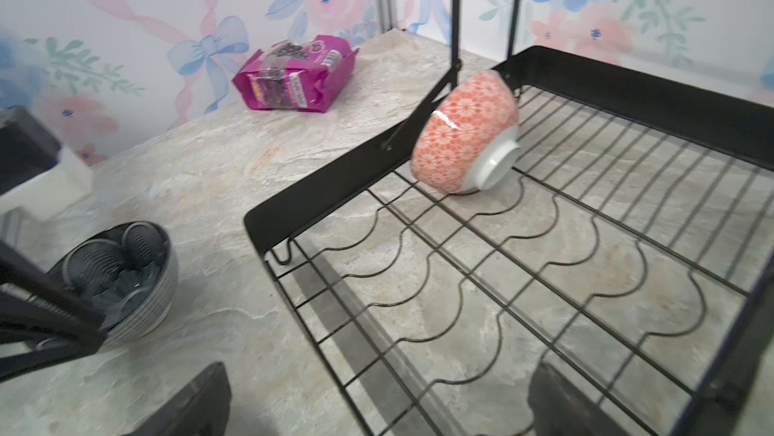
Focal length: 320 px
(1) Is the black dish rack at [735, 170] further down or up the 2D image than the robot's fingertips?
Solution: Up.
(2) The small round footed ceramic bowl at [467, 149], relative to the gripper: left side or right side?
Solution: Right.
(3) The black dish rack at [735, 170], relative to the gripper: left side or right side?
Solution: Right.
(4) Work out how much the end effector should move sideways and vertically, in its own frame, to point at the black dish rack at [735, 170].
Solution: 346 millimeters to the right / 28 millimeters down.
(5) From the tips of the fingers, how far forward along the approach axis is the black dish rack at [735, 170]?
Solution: 232 millimeters.
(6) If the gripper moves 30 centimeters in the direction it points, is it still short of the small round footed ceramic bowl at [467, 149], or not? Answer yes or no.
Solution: No.
